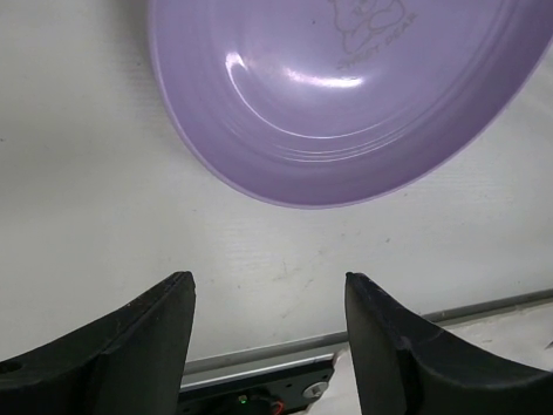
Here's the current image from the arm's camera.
I'd like the distance from the camera to pixel (469, 121).
Answer:
about 10.0 inches
For this photo, is pixel (483, 188) or pixel (289, 367) closer to the camera?
Answer:
pixel (483, 188)
Distance of pixel (31, 27) from the lens?
Answer:
about 6.7 inches
Which has the larger distance to the camera, pixel (219, 379) or pixel (397, 163)?
Answer:
pixel (219, 379)
How distant is pixel (397, 163) from pixel (483, 188)?
Answer:
about 4.7 inches
What's the depth to pixel (63, 252)?
Answer:
about 9.6 inches
